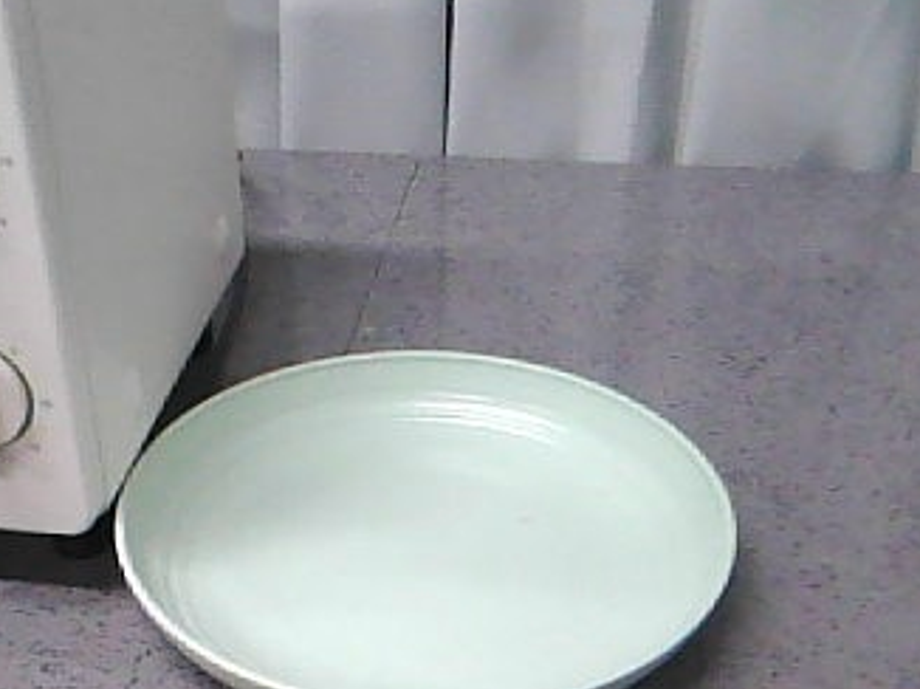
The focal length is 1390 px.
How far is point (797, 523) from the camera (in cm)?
47.8
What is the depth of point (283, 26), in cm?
73.4
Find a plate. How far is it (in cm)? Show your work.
Location: (388, 540)
Edges: (117, 543), (735, 543)
Apparent size = 735 − 117 = 618 px
Actual size ≈ 19.0 cm
Distance = focal length × actual size / apparent size = 1390 × 19.0 / 618 = 42.7 cm
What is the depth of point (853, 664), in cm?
41.9
